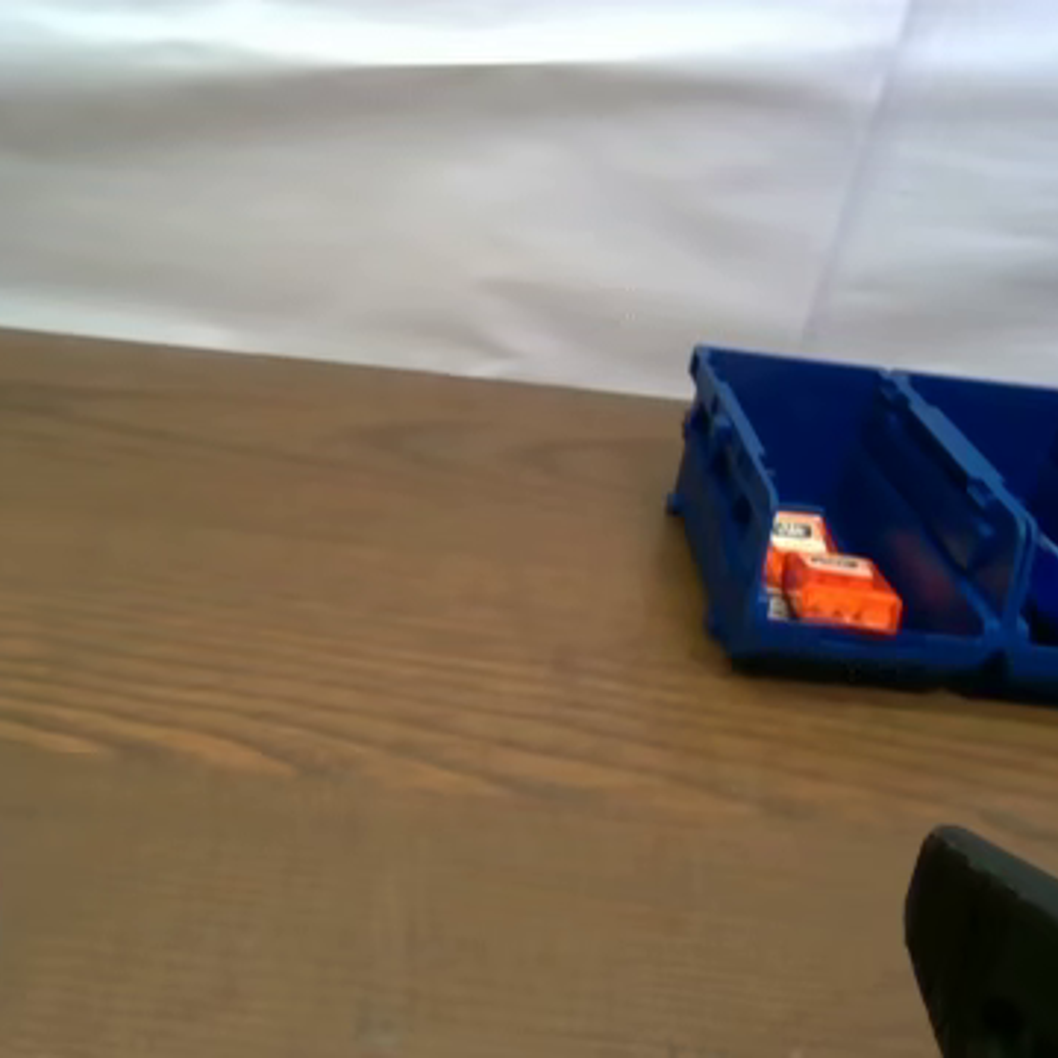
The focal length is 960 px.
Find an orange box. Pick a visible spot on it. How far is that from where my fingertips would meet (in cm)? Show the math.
Where the fingertips would meet: pixel (431, 884), depth ≈ 9.6 cm
Orange box: pixel (839, 589), depth ≈ 37.3 cm
Ahead = object depth - fingertip depth = 37.3 - 9.6 = 27.7 cm
Right of the fingertips ≈ 16.0 cm
Down from the fingertips ≈ -1.3 cm
Straight-line distance = √(ahead² + right² + down²) = √(27.7² + 16.0² + (-1.3)²) = 32.0 cm
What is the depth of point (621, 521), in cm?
48.0
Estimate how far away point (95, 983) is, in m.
0.251
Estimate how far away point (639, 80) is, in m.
0.520
